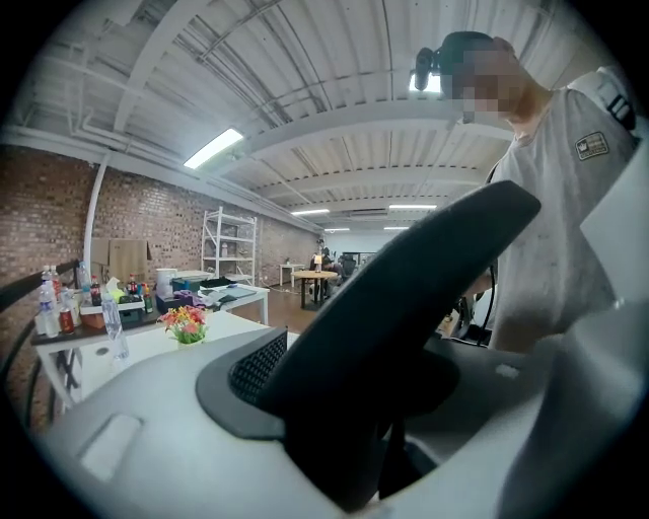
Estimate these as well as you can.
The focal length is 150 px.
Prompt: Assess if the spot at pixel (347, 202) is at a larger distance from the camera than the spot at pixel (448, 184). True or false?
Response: True.

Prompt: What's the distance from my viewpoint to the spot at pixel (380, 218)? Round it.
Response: Looking through the camera, the spot at pixel (380, 218) is about 4.6 meters away.

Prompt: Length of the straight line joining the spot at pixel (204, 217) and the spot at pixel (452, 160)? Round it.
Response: The segment joining the spot at pixel (204, 217) and the spot at pixel (452, 160) has a length of 5.1 meters.

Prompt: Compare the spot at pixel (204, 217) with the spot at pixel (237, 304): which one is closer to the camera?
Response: Of the two, the spot at pixel (204, 217) and the spot at pixel (237, 304), the one nearest the camera is the spot at pixel (237, 304).

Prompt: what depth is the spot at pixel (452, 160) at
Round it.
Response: In camera coordinates, the spot at pixel (452, 160) has a depth of 2.1 meters.

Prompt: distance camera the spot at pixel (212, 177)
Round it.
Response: The estimated depth of the spot at pixel (212, 177) from the camera is 2.4 meters.

